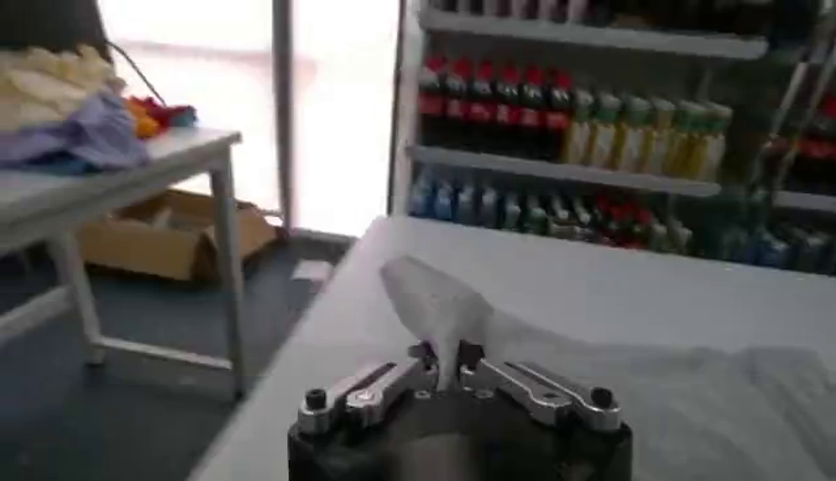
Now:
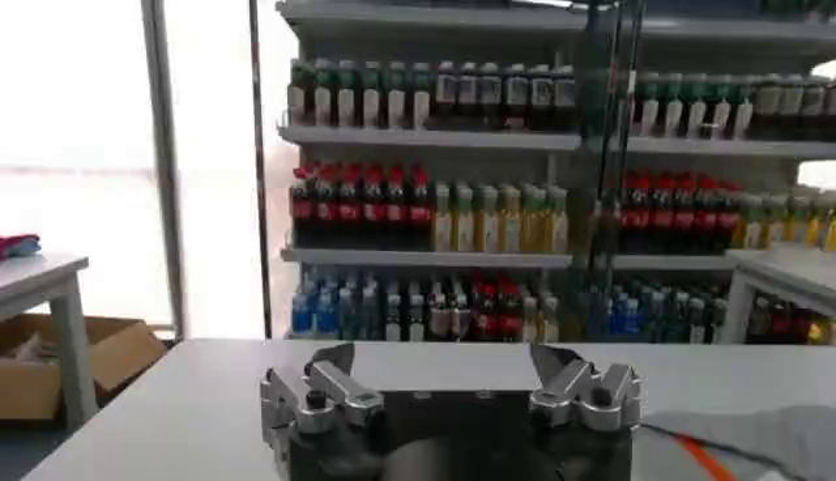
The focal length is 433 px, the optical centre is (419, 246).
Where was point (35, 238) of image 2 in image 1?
[193, 109]
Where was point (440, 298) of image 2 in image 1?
[562, 214]
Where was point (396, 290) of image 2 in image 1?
[515, 201]
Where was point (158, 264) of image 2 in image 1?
[270, 152]
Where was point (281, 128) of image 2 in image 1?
[418, 12]
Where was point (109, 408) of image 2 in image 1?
[340, 269]
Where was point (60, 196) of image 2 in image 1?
[185, 76]
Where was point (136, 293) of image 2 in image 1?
[249, 178]
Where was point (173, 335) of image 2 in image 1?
[281, 222]
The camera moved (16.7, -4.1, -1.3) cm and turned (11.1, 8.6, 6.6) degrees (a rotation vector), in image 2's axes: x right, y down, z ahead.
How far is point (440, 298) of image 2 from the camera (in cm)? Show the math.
In image 1: (562, 214)
Lens distortion: small
Without the rotation = (562, 214) rotated by (-11.1, -8.6, -6.6) degrees = (493, 286)
Shift in x = 493 - 440 = 53 px
Pixels from centre = 493 - 419 = 74 px
Depth = (focal length * move right - pixels from centre * move ahead) / shift = (433 * 16.7 - 74 * (-1.3)) / 53 = (7231.1 - (-96.2)) / 53 = 7327.3 / 53 = 138.3 cm
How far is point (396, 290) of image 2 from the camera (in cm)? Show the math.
In image 1: (515, 201)
Lens distortion: small
Without the rotation = (515, 201) rotated by (-11.1, -8.6, -6.6) degrees = (447, 278)
Shift in x = 447 - 396 = 51 px
Pixels from centre = 447 - 419 = 28 px
Depth = (focal length * move right - pixels from centre * move ahead) / shift = (433 * 16.7 - 28 * (-1.3)) / 51 = (7231.1 - (-36.4)) / 51 = 7267.5 / 51 = 142.5 cm
